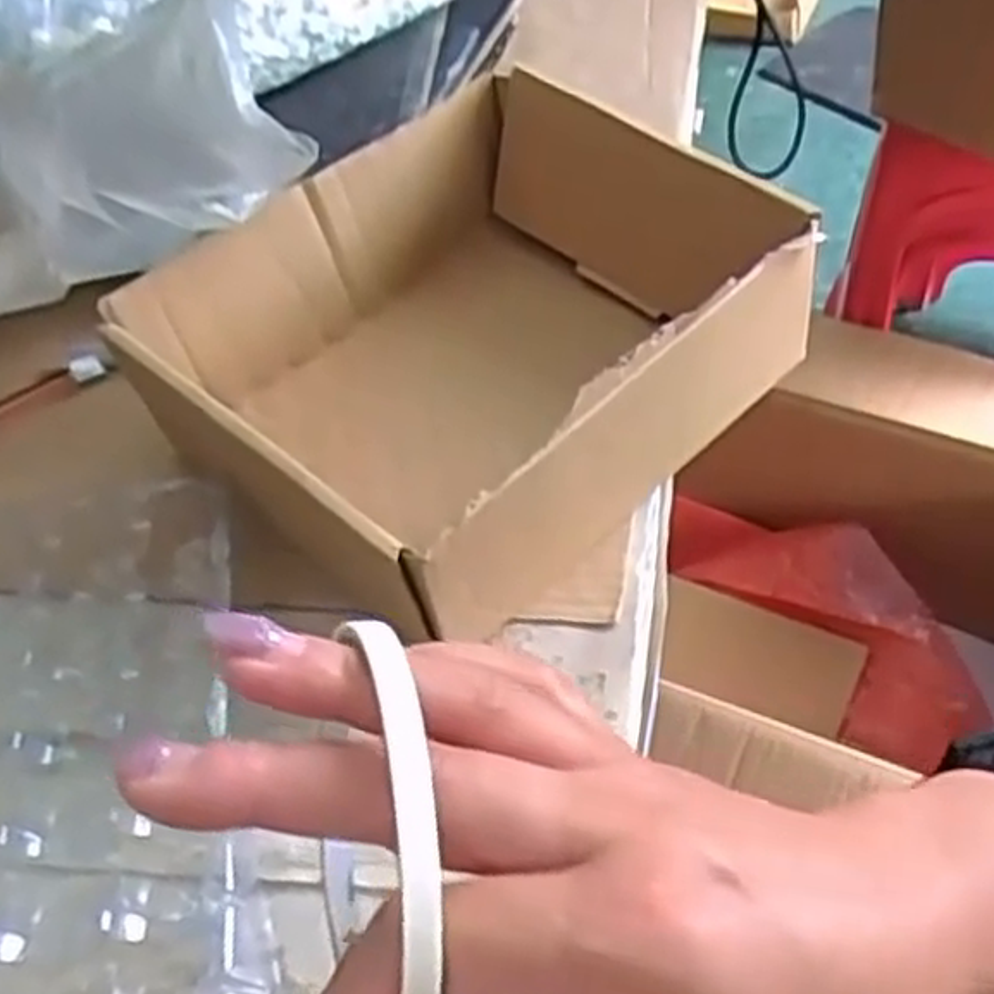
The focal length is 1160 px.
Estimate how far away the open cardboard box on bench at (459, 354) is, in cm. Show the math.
Endpoints: (736, 172), (350, 604)
True size ~ 22.6 cm
Size in the image = sqrt((736 - 350)**2 + (604 - 172)**2) = 579 px
Distance from the camera = focal length * true size / size in the image = 1160 * 22.6 / 579 = 45.3 cm
